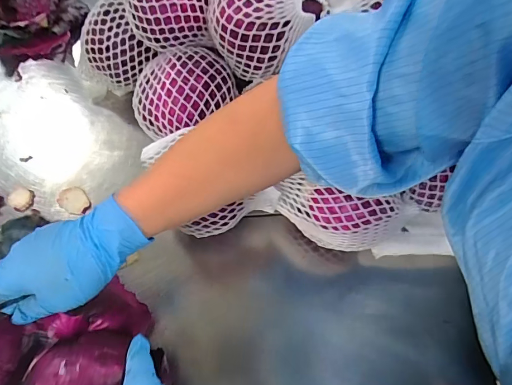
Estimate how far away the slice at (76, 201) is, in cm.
50.0
